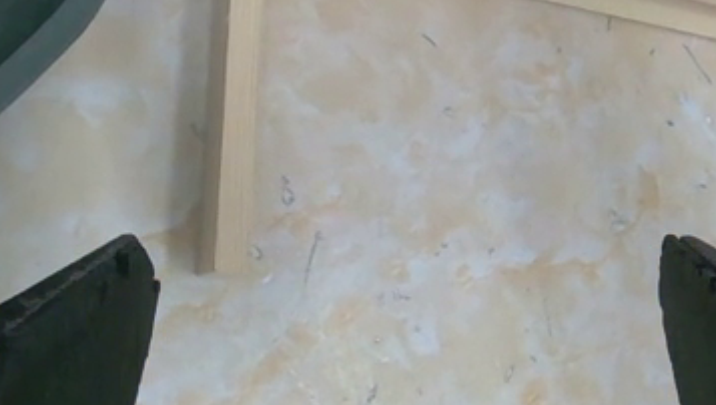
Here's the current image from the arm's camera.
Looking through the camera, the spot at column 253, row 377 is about 31 centimeters away.
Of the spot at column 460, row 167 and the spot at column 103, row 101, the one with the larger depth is the spot at column 460, row 167.
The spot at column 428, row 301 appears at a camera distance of 34 centimeters.
